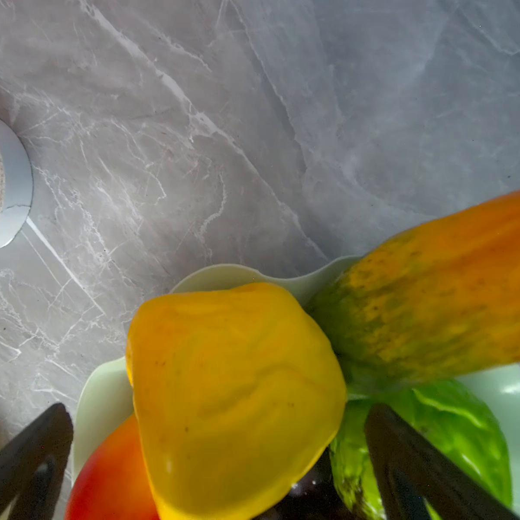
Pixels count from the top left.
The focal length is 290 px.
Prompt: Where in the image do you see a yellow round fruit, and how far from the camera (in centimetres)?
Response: x=234, y=387, 7.9 cm

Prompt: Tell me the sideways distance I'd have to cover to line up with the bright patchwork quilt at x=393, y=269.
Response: I'd need a view that shows the bright patchwork quilt, and this one doesn't.

